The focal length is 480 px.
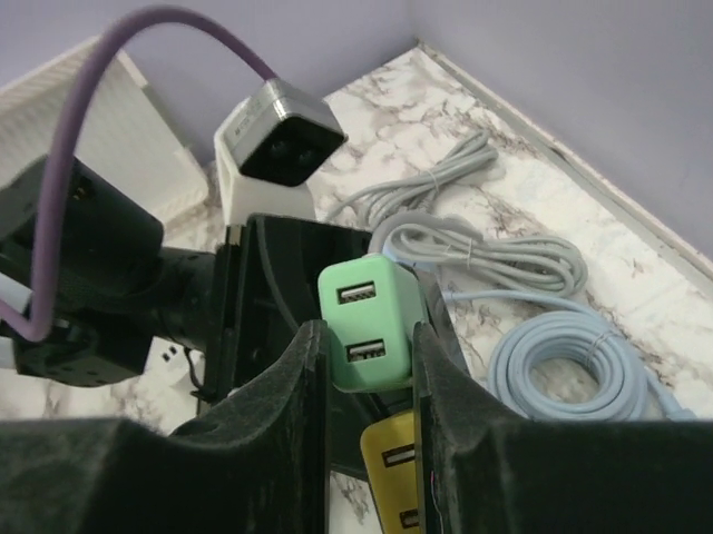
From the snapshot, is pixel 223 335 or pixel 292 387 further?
pixel 223 335

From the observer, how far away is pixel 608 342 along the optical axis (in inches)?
13.01

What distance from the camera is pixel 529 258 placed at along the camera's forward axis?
1.318 feet

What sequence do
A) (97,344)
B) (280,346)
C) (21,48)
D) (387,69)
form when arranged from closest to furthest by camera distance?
(280,346)
(97,344)
(21,48)
(387,69)

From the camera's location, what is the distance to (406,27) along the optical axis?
2.458 ft

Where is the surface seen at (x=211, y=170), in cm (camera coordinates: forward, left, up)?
(72.8, 21.3, 14.2)

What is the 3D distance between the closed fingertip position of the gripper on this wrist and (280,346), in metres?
0.076

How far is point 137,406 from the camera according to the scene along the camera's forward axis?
1.684 ft

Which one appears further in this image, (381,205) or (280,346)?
(381,205)

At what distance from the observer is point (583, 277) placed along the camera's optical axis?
0.402 metres

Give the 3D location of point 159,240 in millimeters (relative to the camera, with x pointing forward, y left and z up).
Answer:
(263, 103, 14)

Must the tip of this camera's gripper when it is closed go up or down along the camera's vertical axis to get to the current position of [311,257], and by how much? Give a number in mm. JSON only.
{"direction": "up", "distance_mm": 24}

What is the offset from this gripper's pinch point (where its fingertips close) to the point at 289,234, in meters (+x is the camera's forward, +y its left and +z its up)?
(0.067, 0.035, 0.034)

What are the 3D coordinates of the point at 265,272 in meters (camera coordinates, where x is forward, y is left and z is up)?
(0.204, 0.037, -0.002)

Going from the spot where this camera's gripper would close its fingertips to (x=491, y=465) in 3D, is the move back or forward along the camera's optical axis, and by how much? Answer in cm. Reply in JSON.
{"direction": "back", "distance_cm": 11.6}

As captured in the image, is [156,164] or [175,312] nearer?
[175,312]

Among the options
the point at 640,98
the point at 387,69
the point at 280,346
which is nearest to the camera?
the point at 280,346

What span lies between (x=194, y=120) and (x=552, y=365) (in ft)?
1.969

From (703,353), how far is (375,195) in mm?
335

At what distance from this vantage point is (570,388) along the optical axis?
0.363 meters

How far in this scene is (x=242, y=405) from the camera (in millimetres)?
78

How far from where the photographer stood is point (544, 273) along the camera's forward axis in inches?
16.07

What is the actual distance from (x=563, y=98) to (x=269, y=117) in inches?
14.17

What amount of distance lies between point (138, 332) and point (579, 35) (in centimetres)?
40.3

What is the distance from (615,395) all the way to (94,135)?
2.182 feet

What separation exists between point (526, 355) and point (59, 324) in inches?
11.84

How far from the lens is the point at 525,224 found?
46.9 cm
